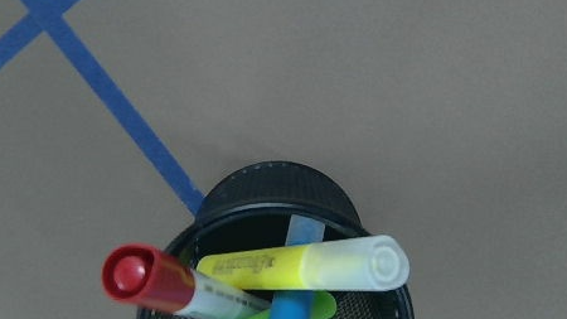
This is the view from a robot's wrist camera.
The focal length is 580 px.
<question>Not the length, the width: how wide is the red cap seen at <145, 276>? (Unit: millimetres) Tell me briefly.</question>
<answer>The red cap seen at <145, 276> measures 15 millimetres across.</answer>
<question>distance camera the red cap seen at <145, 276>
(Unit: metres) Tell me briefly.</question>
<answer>The range from the camera to the red cap seen at <145, 276> is 0.150 metres.</answer>
